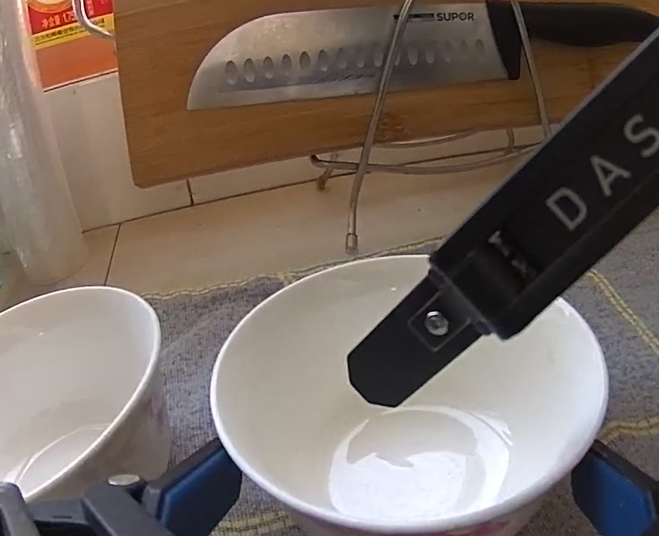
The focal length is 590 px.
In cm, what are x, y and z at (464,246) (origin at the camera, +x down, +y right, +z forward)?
(-0.4, 2.2, 9.5)

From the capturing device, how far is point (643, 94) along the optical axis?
73 millimetres

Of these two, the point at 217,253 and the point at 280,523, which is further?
the point at 217,253

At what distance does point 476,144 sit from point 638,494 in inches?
14.29

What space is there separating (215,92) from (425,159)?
0.182 meters

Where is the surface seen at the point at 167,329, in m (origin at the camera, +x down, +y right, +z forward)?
(0.029, -0.080, 0.281)

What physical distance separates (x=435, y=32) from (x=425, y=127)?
0.183 ft

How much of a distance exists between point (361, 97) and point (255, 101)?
0.190ft

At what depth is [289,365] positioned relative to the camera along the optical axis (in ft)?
0.591

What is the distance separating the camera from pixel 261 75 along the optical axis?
30.5 centimetres

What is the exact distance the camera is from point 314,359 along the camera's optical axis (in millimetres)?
186

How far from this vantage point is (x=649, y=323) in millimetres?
241

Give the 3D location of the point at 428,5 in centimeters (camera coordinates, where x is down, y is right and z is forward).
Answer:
(-14.9, 5.2, 30.5)

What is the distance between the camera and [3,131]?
305 mm

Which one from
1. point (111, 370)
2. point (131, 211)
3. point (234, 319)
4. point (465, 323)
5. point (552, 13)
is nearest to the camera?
point (465, 323)

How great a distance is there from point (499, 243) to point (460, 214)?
270 millimetres

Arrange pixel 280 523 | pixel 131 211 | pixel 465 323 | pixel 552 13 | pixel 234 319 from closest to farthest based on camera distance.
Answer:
pixel 465 323 → pixel 280 523 → pixel 234 319 → pixel 552 13 → pixel 131 211

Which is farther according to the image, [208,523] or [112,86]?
[112,86]

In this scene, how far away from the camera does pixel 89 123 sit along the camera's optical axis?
0.376 m

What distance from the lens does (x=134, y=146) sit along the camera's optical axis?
30.3 centimetres

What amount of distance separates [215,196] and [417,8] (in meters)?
0.197

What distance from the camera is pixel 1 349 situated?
206mm
